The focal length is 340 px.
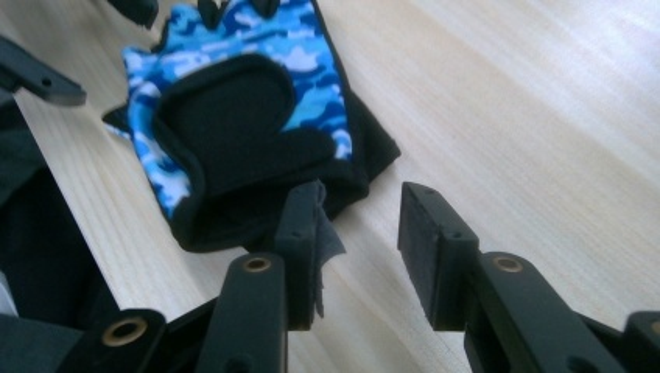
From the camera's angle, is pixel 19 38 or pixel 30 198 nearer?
pixel 19 38

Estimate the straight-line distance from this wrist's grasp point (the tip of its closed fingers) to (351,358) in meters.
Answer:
0.05

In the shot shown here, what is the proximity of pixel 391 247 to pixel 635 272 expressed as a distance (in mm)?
88

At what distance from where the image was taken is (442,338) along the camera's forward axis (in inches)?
4.64

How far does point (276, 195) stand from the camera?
4.11 inches

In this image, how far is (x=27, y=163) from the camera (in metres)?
0.27

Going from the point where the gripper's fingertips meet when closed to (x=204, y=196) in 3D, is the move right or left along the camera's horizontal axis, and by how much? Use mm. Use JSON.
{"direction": "left", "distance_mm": 44}

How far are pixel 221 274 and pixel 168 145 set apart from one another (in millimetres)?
54

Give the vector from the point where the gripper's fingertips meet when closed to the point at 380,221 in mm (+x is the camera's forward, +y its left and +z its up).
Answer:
(23, -12, -8)

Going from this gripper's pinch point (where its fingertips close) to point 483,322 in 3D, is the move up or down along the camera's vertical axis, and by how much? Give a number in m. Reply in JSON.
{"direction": "down", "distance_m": 0.020}

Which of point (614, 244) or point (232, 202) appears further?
point (614, 244)

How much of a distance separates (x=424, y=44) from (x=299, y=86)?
85mm

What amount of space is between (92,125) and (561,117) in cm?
21.8

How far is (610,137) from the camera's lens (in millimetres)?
143

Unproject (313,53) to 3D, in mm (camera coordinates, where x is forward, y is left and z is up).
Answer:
(129, 6, 51)

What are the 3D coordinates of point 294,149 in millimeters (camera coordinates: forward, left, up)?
(104, 11, 11)

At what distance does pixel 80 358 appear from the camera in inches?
1.98

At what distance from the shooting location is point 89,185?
0.493ft

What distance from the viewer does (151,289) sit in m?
0.13

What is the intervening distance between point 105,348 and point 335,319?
8.3cm

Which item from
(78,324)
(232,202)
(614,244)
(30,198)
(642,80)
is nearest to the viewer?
(232,202)

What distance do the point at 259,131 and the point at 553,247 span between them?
0.383ft

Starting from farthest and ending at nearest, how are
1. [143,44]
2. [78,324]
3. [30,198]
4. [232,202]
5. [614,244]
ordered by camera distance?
[30,198] > [78,324] > [143,44] > [614,244] > [232,202]

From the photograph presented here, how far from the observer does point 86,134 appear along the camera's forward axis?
0.16 metres

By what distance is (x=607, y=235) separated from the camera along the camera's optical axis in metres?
0.13

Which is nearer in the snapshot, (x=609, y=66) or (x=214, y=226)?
(x=214, y=226)

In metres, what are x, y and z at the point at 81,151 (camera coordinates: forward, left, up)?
(0.157, 0.116, 0.016)
